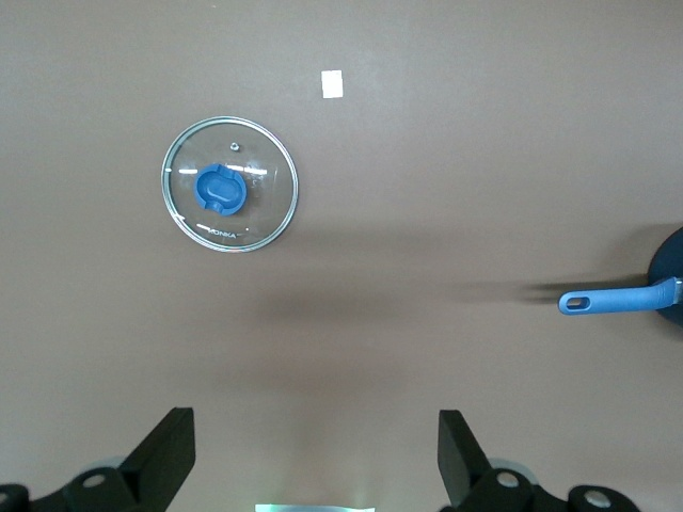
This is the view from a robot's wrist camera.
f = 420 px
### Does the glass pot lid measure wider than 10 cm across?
yep

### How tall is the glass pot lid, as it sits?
It's 5 cm tall.

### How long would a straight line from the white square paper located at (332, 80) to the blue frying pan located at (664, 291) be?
roughly 47 cm

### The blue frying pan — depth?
49 cm from the camera.

